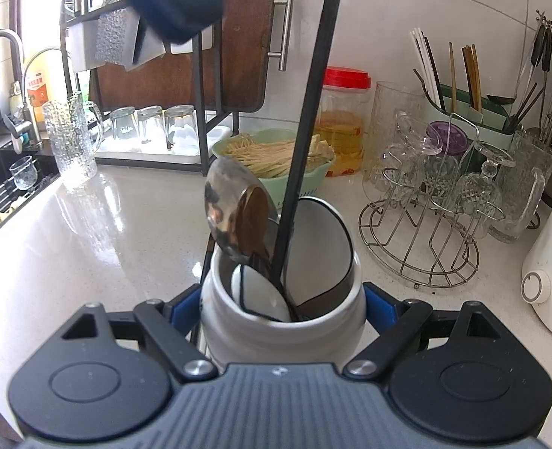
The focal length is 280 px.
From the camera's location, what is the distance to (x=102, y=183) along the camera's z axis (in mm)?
408

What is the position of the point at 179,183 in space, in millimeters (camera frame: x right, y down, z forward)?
(-149, -63, 408)

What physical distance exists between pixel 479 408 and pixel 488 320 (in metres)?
0.042

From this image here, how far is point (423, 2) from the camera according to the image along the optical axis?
0.302 m

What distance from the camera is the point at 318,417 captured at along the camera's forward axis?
4.3 cm

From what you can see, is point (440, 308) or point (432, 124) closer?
point (440, 308)

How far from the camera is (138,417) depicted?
0.128 ft

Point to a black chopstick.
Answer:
[307,138]

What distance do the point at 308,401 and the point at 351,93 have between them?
0.405 m

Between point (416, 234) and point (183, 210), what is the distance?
30.4 cm

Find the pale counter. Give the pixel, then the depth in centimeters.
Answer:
(89, 251), 28.6 centimeters

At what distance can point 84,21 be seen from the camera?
0.934ft

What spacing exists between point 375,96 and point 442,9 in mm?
221

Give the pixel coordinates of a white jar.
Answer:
(281,319)

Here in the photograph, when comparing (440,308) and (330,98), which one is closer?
(440,308)

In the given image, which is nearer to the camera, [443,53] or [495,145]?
[495,145]

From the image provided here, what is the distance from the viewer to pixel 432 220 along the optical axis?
0.347 meters

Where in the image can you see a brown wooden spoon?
(252, 221)

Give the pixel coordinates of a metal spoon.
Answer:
[226, 210]

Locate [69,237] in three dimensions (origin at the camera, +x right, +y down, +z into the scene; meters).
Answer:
(-0.280, 0.019, 0.301)

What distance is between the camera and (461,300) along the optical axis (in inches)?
9.72

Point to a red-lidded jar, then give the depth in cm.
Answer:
(346, 119), 39.4 cm

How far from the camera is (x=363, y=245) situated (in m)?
0.314
